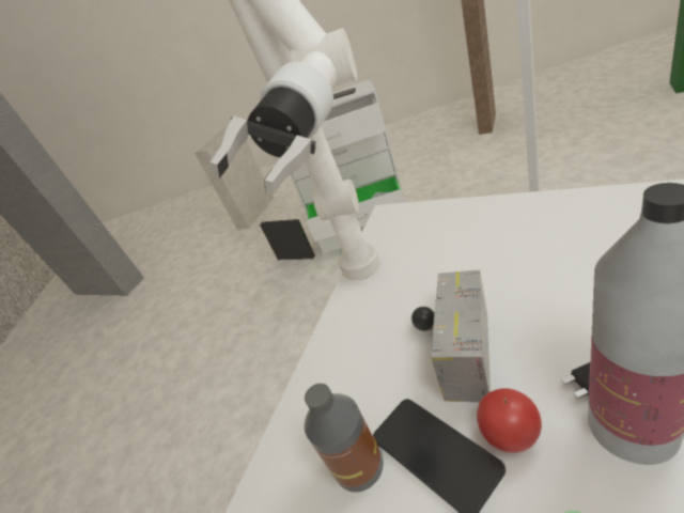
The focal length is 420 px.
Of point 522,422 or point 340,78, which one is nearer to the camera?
point 522,422

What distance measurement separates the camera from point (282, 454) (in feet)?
1.940

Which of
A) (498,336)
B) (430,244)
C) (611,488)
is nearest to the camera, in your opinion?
(611,488)

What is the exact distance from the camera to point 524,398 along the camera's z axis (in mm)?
484

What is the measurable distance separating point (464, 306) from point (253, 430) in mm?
1411

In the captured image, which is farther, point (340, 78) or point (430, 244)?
point (430, 244)

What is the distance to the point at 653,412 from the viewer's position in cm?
39.3

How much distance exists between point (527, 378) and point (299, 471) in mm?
327

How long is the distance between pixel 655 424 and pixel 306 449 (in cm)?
40.7

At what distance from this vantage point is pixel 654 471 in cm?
44.2

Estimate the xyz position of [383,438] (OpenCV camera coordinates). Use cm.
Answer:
(5.4, 23.8, 55.4)

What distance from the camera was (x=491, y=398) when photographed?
494 mm

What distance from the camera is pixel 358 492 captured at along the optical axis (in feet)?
1.704

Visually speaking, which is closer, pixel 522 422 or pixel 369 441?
pixel 522 422

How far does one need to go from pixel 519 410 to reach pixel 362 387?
0.237 metres

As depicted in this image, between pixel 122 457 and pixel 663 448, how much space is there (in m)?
1.993

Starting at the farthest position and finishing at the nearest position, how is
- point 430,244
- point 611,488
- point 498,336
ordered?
point 430,244, point 498,336, point 611,488

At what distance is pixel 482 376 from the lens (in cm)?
52.4

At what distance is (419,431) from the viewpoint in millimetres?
547

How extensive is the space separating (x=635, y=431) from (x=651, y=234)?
0.735 feet

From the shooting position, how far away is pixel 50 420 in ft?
7.044

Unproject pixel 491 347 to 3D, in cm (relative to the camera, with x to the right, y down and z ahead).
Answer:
(21.8, 13.4, 62.1)

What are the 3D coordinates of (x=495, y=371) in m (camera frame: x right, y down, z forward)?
(0.213, 0.159, 0.589)
